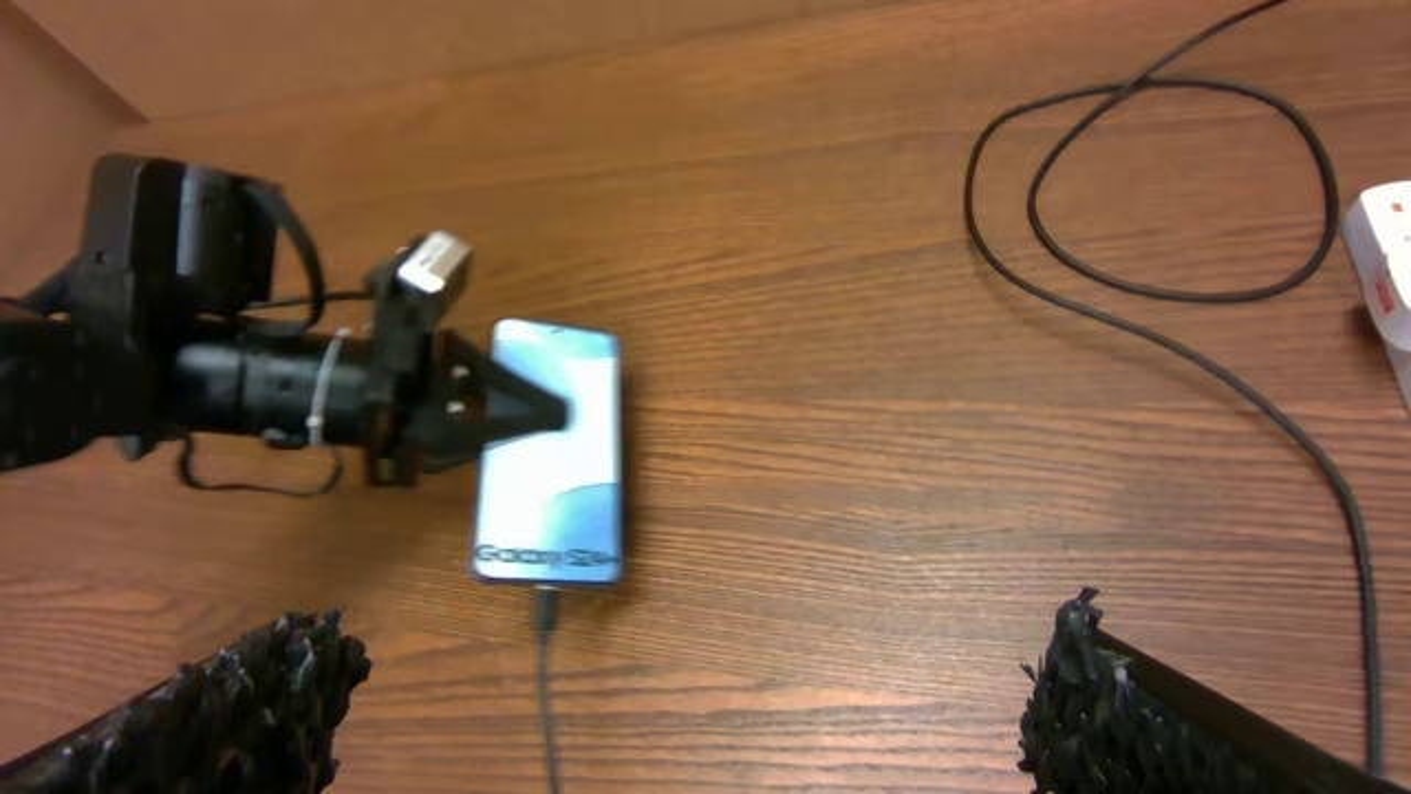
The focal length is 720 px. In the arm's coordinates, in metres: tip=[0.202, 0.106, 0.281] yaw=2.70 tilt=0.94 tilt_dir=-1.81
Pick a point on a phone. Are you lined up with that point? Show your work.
Phone: at (545, 539)
Where the gripper would land if lowered straight down: (859, 742)
Error right in the picture ≈ -0.147 m
Error up in the picture ≈ 0.093 m
Picture right, in the arm's axes = (cos(yaw), sin(yaw)) = (cos(2.70), sin(2.70)) = (-0.904, 0.427)
Picture up, in the arm's axes = (-sin(yaw), cos(yaw)) = (-0.427, -0.904)
Move = error right × picture right + error up × picture up = -0.147 × (-0.904, 0.427) + 0.093 × (-0.427, -0.904) = (0.093, -0.147) m
Goal = tip + move = (0.202, 0.106) + (0.093, -0.147) = (0.295, -0.041) m
Distance to move = √(0.093² + (-0.147)²) = 0.174 m
Lined up (within 0.02 m)? 0.174 ≥ 0.02, so no
